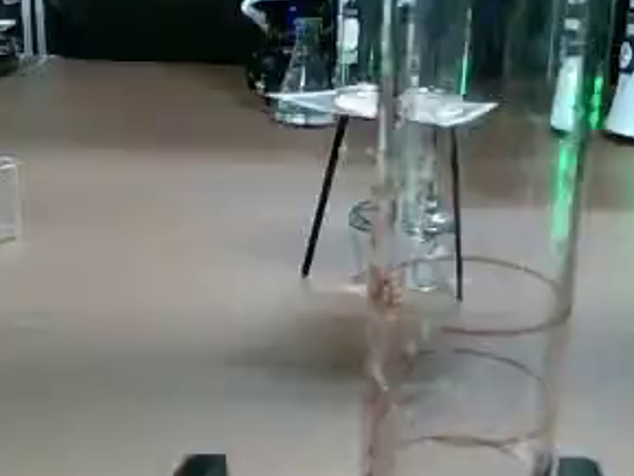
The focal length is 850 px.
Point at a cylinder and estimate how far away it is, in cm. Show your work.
Location: (468, 314)
Edges: (369, 280), (570, 291)
Span in the image = √((570 - 369)² + (291 - 280)²) = 201 px
True span ≈ 2.9 cm
Distance from the camera = focal length · true span / span in the image = 850 · 2.9 / 201 = 12.3 cm
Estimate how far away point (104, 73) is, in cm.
152.1
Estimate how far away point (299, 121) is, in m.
1.16
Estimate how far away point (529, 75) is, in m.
0.11
